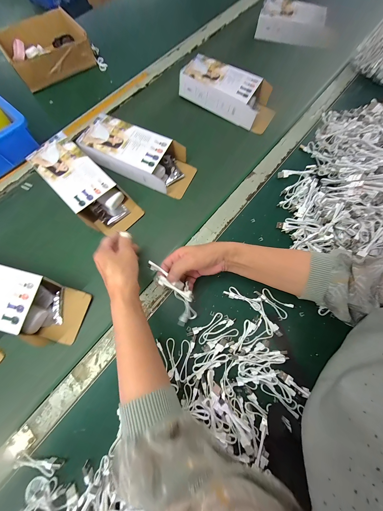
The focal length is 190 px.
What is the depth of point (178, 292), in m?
0.298
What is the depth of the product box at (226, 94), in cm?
50.1
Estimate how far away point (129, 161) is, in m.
0.412
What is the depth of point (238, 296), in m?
0.351
